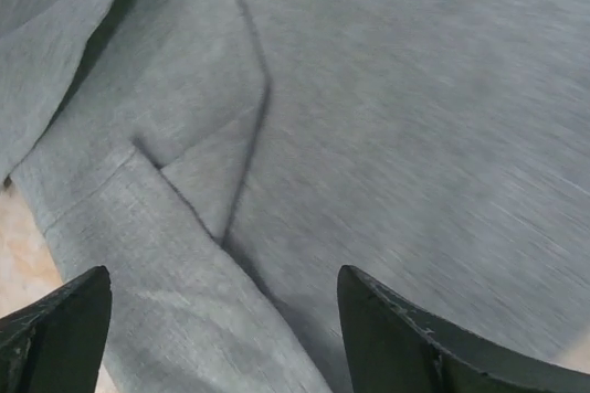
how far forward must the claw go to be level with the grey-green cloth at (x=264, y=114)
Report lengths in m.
0.096 m
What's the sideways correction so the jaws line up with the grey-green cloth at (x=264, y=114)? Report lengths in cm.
1.7 cm right
